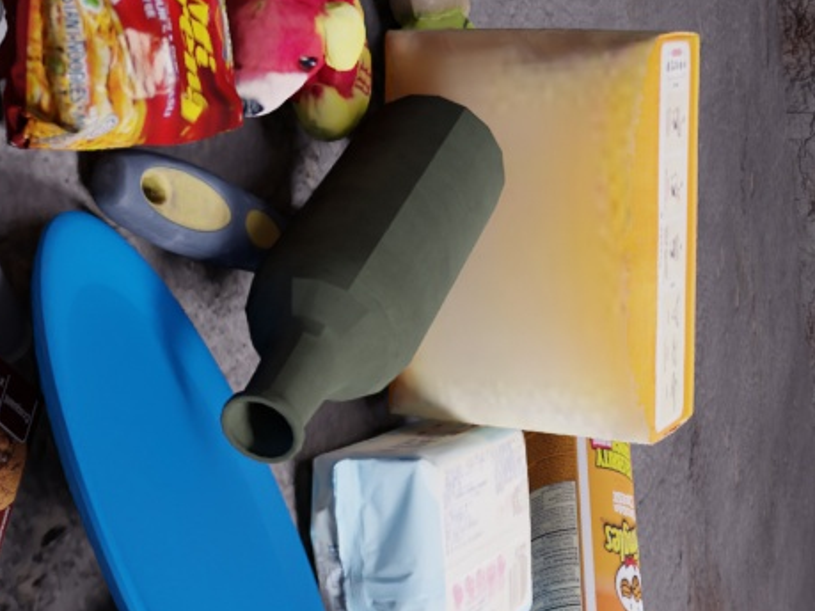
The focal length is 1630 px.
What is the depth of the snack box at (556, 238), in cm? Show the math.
Edge pixels: (543, 28), (543, 433)
Actual size: about 19.8 cm
Size in pixels = 433 - 28 = 405 px
Distance = focal length * actual size / size in pixels = 1630 * 19.8 / 405 = 79.7 cm
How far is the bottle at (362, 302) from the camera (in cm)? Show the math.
Edge pixels: (480, 119), (234, 449)
Actual size: about 16.8 cm
Size in pixels = sqrt((480 - 234)^2 + (449 - 119)^2) = 412 px
Distance = focal length * actual size / size in pixels = 1630 * 16.8 / 412 = 66.5 cm
